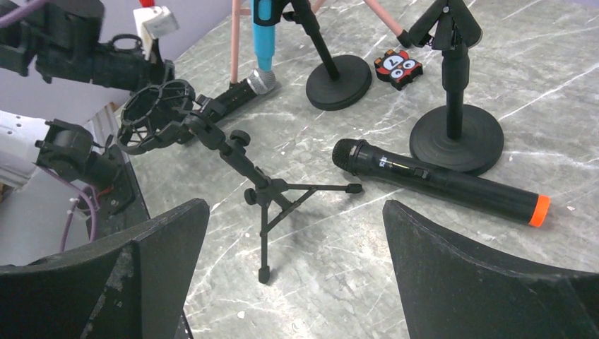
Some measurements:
Input: how far left-right is the blue microphone relative to the hand
Give it in centimeters. Leave out the unit. Positive means left.
Output: 5.4
Input: For alignment with the round-based stand near 333,94, what lateral step should the arm take? Give it in centimeters. Leave out the unit. Use signs: + is left.
Output: -5.1
Input: How far does the hand have to reach forward to get level with the blue microphone? Give it in centimeters. Leave out the unit.
Output: 34.0
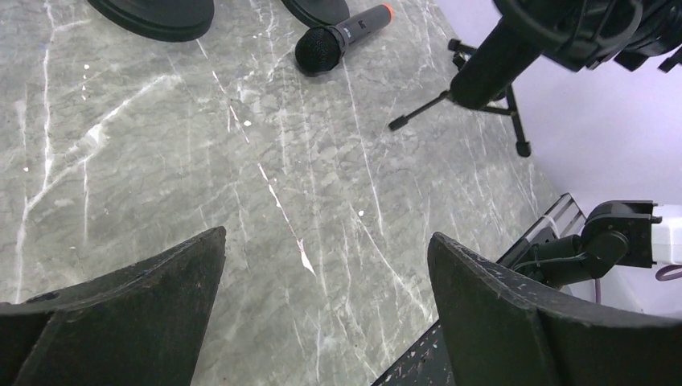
Input: how far left-right is the round-based stand near 169,20 relative to the hand
Give it in centimeters. Leave out the unit. Positive means left.
Output: 14.9
Input: For alignment with the microphone near 322,46, what lateral step should the arm take? Give it in centimeters. Leave out the unit. Positive means left.
Output: 1.5
Input: How far does the hand have to reach forward to get level with the round-based stand near 169,20? Give it in centimeters. Leave out the unit.
Output: 23.3
